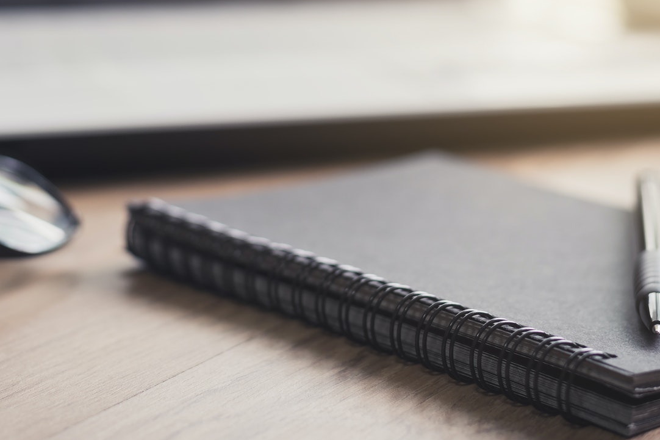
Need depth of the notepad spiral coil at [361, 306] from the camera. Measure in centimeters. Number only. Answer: 40.7
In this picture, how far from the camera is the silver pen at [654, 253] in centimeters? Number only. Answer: 42.2
